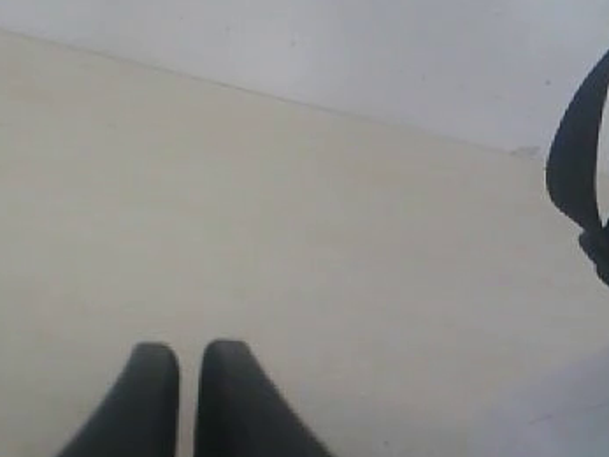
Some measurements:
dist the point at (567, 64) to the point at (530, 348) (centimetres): 29.8
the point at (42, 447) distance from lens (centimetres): 32.9
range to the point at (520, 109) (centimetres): 72.8
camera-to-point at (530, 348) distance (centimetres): 50.4
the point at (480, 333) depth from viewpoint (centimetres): 50.0
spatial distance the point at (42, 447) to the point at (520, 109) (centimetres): 51.7
